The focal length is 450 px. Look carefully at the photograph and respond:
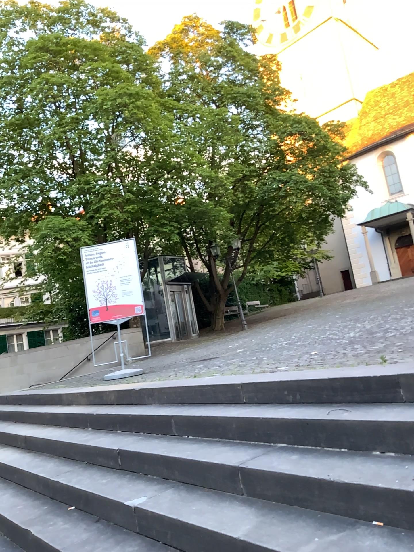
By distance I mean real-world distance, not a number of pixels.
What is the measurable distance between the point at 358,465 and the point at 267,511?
45cm

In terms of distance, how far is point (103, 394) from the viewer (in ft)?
15.0

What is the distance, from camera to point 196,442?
287 centimetres

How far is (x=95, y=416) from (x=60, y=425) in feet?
1.38

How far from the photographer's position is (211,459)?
8.18 ft

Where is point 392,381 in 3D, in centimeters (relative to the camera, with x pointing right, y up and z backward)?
(97, -58, -235)

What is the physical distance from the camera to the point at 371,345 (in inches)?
156

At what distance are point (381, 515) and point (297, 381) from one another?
1160mm

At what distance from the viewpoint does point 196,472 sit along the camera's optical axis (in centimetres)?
254

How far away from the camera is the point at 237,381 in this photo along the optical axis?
324 centimetres

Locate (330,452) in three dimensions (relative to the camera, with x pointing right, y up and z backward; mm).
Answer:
(584, -861, -2141)

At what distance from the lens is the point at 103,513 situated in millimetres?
2703

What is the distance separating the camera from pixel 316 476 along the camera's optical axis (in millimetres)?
1905

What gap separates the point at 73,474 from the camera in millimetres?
3328

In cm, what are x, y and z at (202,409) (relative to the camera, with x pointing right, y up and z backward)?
(-2, -102, -331)
